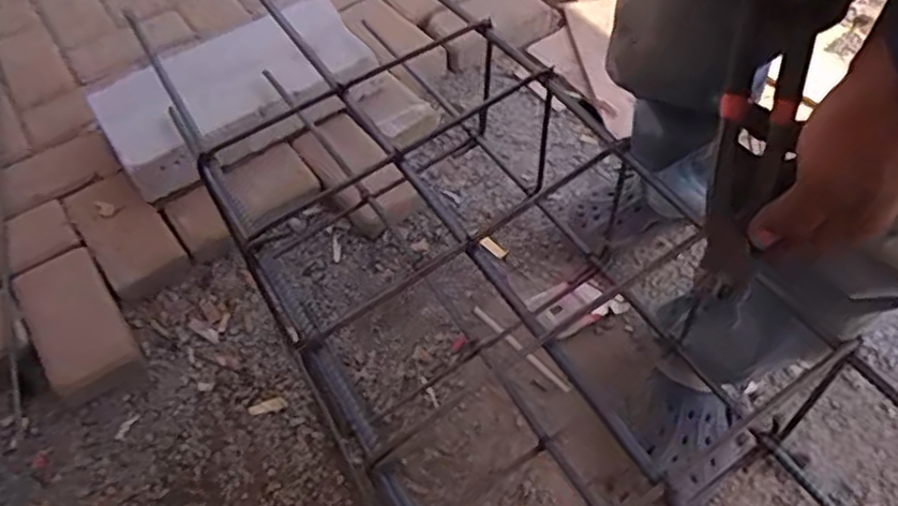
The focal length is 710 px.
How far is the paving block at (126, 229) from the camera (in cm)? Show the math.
Edge pixels: (94, 183), (159, 289)
Real size ≈ 17.9 cm
Size in the image = √((159 - 94)² + (289 - 183)²) = 124 px
Distance = focal length × real size / size in the image = 710 × 17.9 / 124 = 102.5 cm
